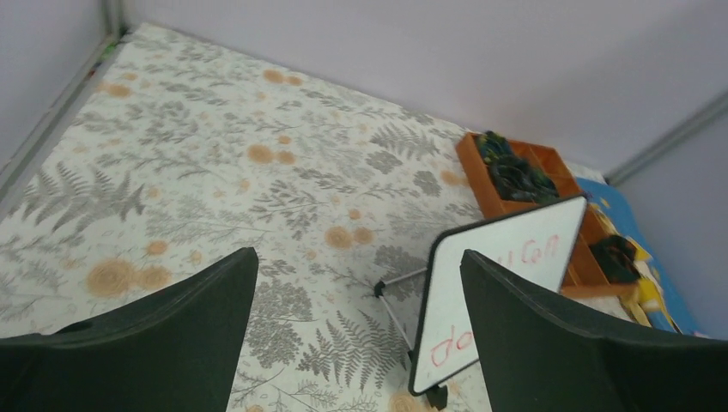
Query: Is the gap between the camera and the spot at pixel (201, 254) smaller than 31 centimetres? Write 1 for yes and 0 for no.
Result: 0
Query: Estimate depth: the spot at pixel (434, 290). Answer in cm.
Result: 36.4 centimetres
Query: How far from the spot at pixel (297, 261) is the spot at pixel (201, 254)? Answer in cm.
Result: 11.9 centimetres
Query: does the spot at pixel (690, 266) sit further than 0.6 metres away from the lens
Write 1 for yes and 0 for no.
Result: 1
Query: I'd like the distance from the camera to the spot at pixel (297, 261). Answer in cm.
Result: 49.2 centimetres
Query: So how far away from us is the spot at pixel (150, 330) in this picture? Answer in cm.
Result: 7.4 centimetres
